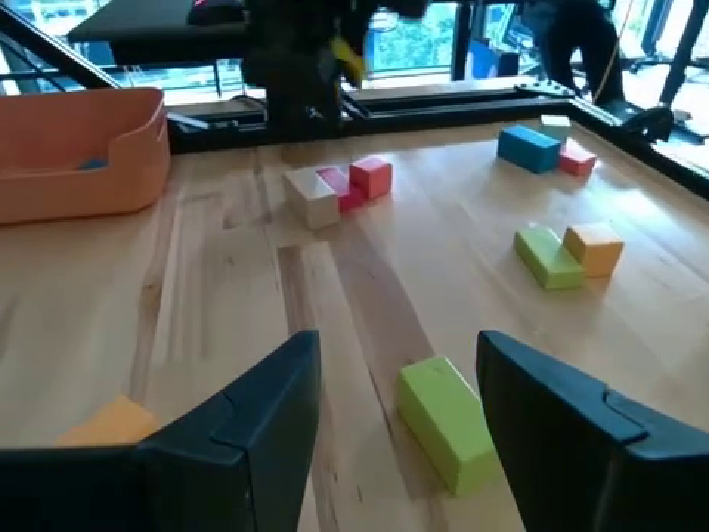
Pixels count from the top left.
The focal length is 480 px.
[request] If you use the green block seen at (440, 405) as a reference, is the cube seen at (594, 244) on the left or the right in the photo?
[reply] Right
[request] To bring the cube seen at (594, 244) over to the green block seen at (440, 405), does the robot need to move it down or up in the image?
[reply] Down
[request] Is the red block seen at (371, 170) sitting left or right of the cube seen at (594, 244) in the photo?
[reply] Left
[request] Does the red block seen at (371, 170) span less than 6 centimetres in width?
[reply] Yes
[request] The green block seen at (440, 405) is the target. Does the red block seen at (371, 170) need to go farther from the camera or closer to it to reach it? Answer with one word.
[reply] Closer
